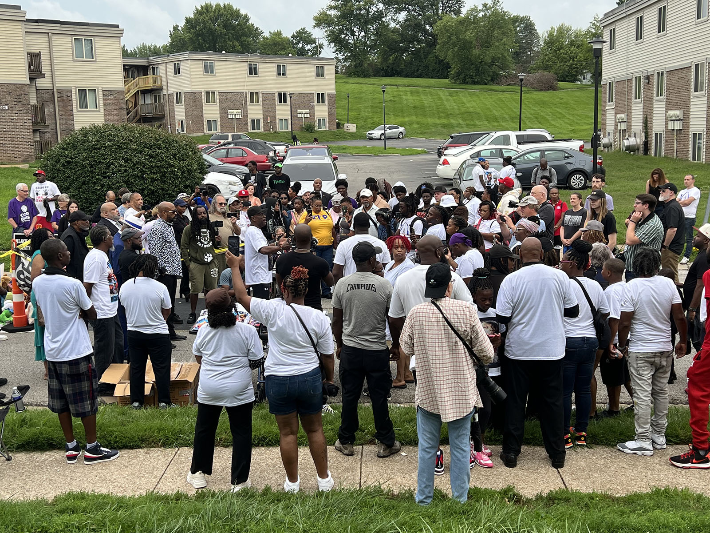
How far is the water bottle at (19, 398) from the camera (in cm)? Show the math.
Opposite edges: (14, 387), (21, 412)
Physical size ≈ 25.0 cm
Size in the image = √((21 − 14)² + (412 − 387)²) = 26 px
Focal length ≈ 680 px
Depth = focal length × physical size / size in the image = 680 × 25.0 / 26 = 653.8 cm
